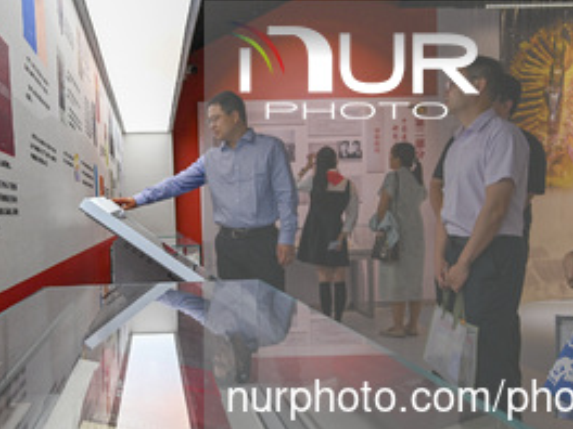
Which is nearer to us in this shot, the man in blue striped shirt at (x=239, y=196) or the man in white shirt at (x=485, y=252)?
man in white shirt
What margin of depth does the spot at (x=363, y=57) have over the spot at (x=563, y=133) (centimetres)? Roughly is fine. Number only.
70
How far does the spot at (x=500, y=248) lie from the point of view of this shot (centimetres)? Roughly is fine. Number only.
219
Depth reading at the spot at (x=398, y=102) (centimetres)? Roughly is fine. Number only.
410
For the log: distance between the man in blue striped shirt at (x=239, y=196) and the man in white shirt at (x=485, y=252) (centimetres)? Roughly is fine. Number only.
113
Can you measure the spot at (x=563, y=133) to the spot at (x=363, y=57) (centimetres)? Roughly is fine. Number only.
143
